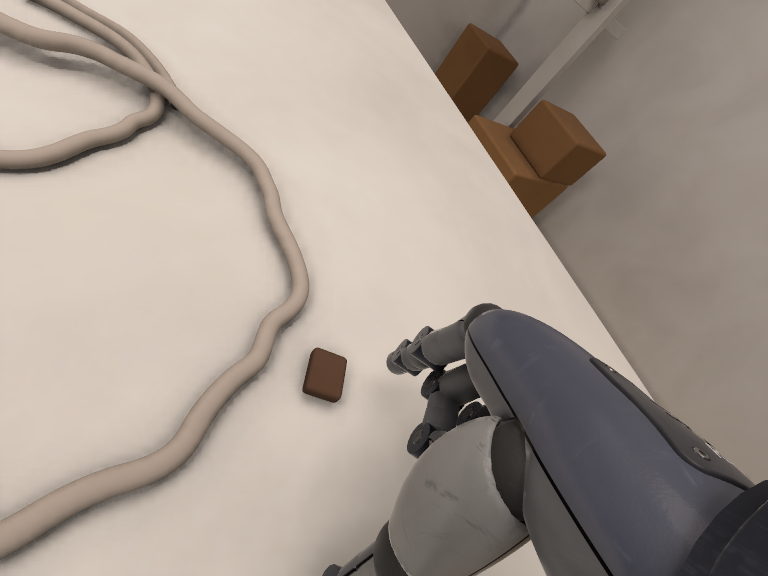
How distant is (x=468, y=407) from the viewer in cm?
18.4

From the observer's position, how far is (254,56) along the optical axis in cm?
41.9

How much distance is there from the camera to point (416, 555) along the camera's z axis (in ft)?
0.32

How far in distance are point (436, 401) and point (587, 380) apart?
8.8cm

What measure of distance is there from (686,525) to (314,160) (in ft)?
1.21

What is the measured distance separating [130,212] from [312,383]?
154 mm

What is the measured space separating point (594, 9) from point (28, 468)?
7.455 ft

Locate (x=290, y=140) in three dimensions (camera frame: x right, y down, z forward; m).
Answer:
(-0.088, -0.139, 0.371)

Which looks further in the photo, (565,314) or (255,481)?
(565,314)

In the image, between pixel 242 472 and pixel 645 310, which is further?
pixel 645 310

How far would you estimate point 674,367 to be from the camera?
6.391 ft

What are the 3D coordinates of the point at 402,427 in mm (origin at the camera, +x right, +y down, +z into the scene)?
(12, 93, 262)

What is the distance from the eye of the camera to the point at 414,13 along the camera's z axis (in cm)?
224.6

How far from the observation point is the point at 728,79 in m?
1.74

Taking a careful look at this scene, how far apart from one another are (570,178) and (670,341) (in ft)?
3.11

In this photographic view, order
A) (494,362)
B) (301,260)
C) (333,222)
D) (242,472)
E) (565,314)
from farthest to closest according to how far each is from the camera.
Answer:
(565,314), (333,222), (301,260), (242,472), (494,362)

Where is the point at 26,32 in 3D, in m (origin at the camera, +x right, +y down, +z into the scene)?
(-0.229, -0.163, 0.252)

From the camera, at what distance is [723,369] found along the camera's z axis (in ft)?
5.92

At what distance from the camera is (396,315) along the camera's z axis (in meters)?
0.32

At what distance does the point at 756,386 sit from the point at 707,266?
1.822 feet

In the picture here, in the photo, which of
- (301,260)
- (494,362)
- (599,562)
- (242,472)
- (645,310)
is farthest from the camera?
(645,310)

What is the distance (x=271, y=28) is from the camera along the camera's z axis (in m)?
0.47

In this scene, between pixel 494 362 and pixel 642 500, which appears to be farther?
pixel 494 362
